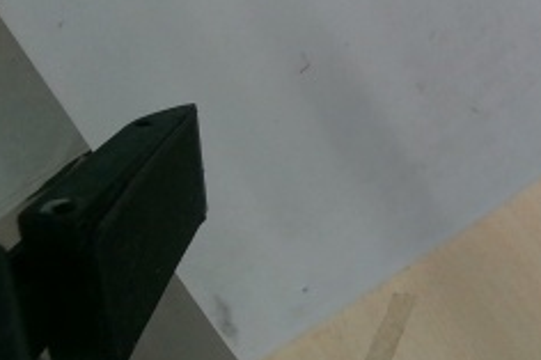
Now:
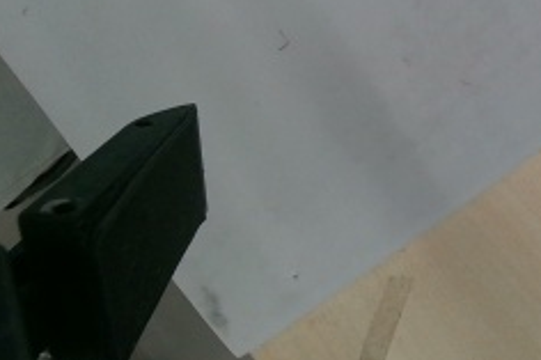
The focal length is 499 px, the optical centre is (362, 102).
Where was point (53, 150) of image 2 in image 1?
[65, 155]
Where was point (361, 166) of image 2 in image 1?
[372, 185]
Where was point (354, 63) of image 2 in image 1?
[369, 87]
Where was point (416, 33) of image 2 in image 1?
[429, 61]
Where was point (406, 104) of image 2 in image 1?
[418, 128]
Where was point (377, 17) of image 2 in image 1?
[393, 44]
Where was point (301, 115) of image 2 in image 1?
[317, 135]
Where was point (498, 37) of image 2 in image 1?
[506, 68]
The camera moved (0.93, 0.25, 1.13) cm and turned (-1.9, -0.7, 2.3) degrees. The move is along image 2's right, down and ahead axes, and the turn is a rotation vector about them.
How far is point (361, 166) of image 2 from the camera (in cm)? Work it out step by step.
Same point in image 1: (372, 185)
Lens distortion: small
Without the rotation = (372, 185) rotated by (1.9, 0.7, -2.3) degrees = (381, 168)
Shift in x = 381 - 361 = 20 px
Pixels from centre = 381 - 362 = 19 px
Depth = (focal length * move right - pixels from centre * move ahead) / shift = (499 * 0.93 - 19 * 1.13) / 20 = (464.07 - 21.47) / 20 = 442.6 / 20 = 22.1 cm
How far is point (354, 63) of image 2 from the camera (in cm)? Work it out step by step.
Same point in image 1: (369, 87)
Lens distortion: small
Without the rotation = (369, 87) rotated by (1.9, 0.7, -2.3) degrees = (374, 70)
Shift in x = 374 - 354 = 20 px
Pixels from centre = 374 - 362 = 12 px
Depth = (focal length * move right - pixels from centre * move ahead) / shift = (499 * 0.93 - 12 * 1.13) / 20 = (464.07 - 13.56) / 20 = 450.51 / 20 = 22.5 cm
